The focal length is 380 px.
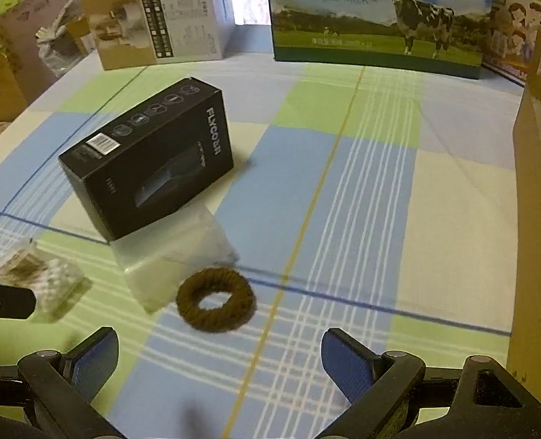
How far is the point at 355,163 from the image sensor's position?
336mm

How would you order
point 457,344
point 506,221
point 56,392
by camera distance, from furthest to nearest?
1. point 506,221
2. point 457,344
3. point 56,392

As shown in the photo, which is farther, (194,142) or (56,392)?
(194,142)

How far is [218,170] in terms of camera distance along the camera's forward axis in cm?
32.3

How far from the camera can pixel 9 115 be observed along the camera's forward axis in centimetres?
99.2

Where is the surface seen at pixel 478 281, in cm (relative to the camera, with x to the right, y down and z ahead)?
(15.0, 4.1, 24.8)

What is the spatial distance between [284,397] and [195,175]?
0.182 meters

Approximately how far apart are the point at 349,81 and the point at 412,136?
119 mm

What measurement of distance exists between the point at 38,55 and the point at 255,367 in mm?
1166

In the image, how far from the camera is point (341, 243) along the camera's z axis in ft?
0.913

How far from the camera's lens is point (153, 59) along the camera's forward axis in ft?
1.617

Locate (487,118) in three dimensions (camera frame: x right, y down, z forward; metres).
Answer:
(0.247, -0.115, 0.380)

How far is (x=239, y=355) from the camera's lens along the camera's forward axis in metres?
0.224

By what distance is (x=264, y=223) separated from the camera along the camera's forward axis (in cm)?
29.5

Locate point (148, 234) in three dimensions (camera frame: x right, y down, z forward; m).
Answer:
(-0.084, 0.010, 0.260)

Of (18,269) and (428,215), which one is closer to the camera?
(18,269)

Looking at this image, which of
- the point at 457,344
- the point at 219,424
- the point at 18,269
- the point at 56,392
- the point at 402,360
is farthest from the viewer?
the point at 18,269

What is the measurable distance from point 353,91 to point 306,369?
31.5 cm

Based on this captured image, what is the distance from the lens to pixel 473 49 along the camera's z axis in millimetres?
408

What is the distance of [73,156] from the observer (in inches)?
9.45

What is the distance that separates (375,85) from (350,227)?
8.72 inches

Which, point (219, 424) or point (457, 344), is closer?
point (219, 424)

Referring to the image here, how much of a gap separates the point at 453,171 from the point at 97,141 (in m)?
0.296
